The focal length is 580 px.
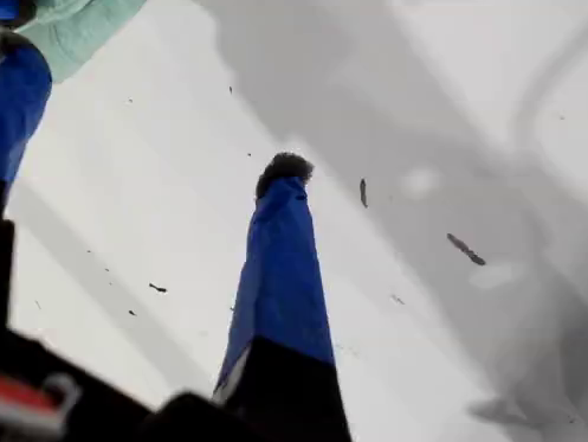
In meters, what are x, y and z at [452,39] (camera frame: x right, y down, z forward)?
(0.045, -0.051, 0.167)

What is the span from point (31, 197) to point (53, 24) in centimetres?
10.9

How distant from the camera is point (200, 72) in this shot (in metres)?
0.22

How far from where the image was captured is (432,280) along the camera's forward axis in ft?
0.69

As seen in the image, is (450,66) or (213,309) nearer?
(450,66)

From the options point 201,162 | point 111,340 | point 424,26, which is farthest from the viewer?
point 111,340

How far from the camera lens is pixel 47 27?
0.792ft

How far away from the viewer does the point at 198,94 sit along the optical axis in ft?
0.73

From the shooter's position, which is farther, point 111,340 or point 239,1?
point 111,340

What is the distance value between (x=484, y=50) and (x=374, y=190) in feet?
0.19

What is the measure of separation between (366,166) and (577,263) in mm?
72

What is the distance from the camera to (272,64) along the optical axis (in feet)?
0.66

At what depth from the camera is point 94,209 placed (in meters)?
0.29

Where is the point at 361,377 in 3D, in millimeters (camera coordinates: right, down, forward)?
(29, 67, 251)

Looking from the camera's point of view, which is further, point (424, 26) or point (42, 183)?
point (42, 183)

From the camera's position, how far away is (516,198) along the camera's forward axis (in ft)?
0.60

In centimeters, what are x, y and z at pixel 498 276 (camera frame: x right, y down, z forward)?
(6.8, 1.9, 19.9)

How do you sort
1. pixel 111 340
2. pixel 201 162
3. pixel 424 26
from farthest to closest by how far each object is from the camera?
pixel 111 340, pixel 201 162, pixel 424 26

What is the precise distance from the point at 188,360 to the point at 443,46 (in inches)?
8.65

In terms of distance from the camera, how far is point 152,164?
0.841ft

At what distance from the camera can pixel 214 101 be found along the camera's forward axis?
221mm

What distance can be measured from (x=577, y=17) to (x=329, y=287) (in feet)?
0.42

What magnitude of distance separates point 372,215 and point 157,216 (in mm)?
111
